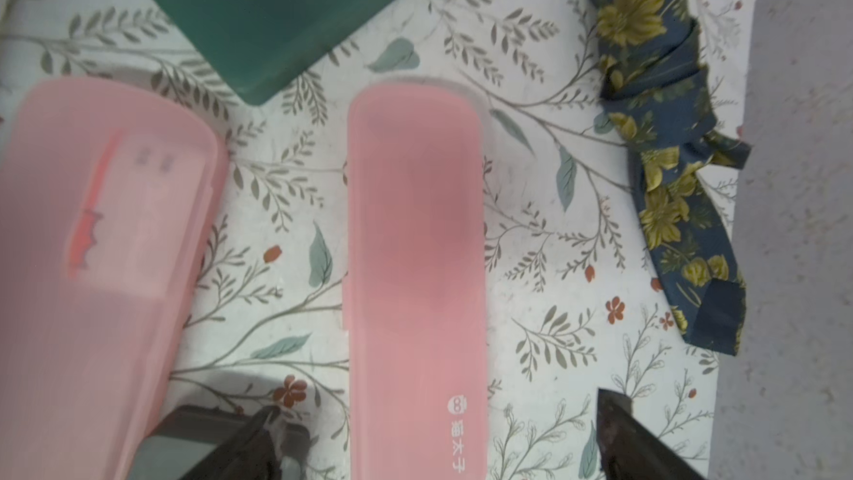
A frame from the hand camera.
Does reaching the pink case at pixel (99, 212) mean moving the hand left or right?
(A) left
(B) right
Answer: A
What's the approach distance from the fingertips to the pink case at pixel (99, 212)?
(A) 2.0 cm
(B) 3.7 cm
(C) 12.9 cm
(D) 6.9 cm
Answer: D
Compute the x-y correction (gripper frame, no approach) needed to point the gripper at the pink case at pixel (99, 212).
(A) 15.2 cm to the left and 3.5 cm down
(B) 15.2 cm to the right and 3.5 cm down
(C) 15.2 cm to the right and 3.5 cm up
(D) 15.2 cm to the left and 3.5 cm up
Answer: D
